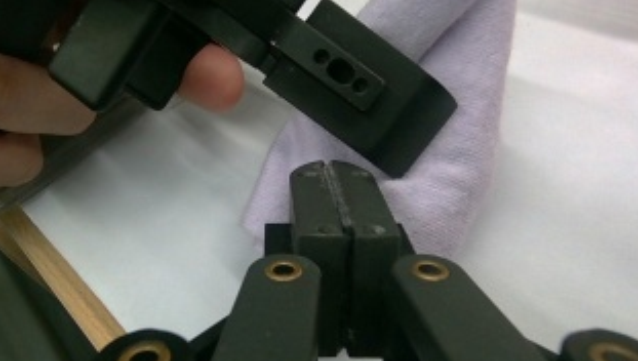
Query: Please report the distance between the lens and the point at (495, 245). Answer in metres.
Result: 0.120 m.
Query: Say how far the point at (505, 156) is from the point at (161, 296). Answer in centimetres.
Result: I get 11.0 cm.
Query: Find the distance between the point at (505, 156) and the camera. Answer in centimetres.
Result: Looks like 13.7 cm.
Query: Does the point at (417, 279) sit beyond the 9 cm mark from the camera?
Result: no
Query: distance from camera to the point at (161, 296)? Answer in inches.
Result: Approximately 4.9 in.
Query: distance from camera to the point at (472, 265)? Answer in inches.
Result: 4.6 in or so.
